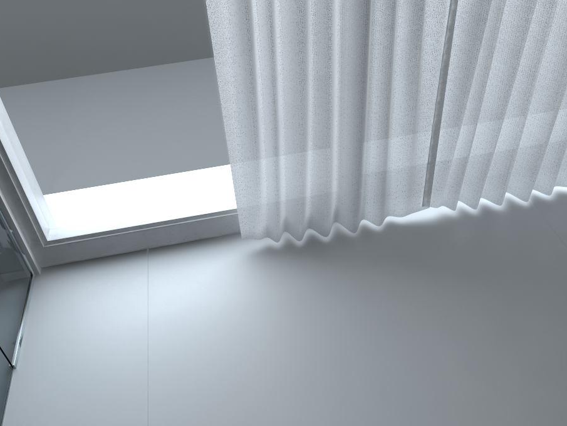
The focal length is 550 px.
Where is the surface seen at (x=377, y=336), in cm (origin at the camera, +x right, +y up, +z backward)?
(26, -33, -155)

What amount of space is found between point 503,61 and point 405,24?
13.1 inches

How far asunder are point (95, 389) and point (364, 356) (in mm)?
710

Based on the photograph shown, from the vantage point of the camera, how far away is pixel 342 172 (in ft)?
5.57

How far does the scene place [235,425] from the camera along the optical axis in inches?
55.1

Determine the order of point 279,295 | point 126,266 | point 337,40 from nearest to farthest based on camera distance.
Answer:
point 337,40 → point 279,295 → point 126,266

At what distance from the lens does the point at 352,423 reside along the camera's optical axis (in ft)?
4.55

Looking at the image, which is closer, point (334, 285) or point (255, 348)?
point (255, 348)

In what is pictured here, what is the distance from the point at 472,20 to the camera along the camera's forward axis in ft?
4.55

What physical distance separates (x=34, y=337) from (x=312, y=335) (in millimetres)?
791

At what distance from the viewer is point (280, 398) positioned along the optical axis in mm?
1442

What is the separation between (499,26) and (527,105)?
30cm

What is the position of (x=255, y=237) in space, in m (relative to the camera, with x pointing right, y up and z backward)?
(-0.09, -0.08, -1.79)

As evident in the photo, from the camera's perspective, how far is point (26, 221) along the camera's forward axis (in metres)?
1.65

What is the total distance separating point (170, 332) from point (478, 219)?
105cm

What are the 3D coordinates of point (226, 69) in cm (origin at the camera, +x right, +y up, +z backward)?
(-14, 36, -138)

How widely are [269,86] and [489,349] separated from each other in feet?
2.96

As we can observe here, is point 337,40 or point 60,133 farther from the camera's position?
point 60,133

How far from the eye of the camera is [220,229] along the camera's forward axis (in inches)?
72.0

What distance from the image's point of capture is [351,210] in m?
1.76

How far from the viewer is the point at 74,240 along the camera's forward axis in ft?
5.73

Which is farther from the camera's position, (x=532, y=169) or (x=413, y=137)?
(x=532, y=169)

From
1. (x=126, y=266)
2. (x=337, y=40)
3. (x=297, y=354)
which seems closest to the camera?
(x=337, y=40)
